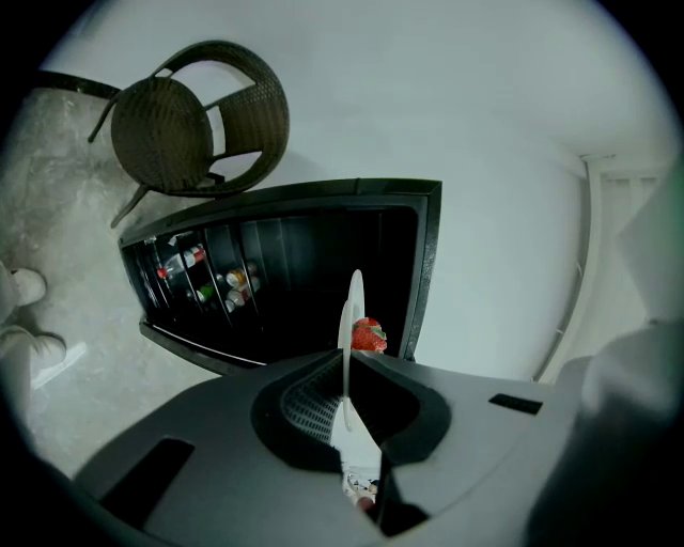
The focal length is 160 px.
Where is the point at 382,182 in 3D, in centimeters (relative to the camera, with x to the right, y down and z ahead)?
(4.7, -10.8, 17.5)

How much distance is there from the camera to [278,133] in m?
0.451

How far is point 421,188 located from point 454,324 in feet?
3.003

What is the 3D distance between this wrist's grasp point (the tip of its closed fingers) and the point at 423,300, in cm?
16.2

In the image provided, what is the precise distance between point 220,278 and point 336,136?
2.488ft

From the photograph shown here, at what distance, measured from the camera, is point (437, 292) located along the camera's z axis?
75.3 centimetres

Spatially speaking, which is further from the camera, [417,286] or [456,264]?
[456,264]

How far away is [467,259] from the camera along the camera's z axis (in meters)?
0.683

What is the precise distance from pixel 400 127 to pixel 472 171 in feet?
1.287

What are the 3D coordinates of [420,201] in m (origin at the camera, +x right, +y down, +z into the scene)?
(0.094, -0.087, 0.176)

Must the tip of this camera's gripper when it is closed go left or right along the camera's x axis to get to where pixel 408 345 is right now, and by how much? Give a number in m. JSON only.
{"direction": "right", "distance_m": 0.109}

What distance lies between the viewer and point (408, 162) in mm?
599

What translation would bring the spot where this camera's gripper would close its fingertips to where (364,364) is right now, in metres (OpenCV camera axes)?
(0.005, 0.000, -0.024)

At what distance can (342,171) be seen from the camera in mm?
646

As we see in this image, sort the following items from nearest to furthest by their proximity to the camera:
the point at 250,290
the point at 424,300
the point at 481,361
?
1. the point at 424,300
2. the point at 250,290
3. the point at 481,361

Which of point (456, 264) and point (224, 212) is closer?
point (224, 212)

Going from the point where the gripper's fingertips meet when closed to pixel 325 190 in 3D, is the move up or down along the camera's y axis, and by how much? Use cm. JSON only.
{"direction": "up", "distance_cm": 15.5}

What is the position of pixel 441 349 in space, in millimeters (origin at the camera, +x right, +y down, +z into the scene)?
(611, 479, 849)

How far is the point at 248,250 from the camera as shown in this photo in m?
0.527

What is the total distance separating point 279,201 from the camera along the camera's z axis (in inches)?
7.66

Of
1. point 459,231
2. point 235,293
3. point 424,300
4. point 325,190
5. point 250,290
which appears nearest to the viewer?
point 325,190

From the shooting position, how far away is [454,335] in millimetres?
812

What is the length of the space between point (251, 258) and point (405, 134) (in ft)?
2.717

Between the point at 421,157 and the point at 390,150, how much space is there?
14.2 centimetres

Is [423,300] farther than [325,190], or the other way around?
[423,300]

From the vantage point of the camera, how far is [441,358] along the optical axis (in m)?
0.868

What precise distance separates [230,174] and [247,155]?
115 mm
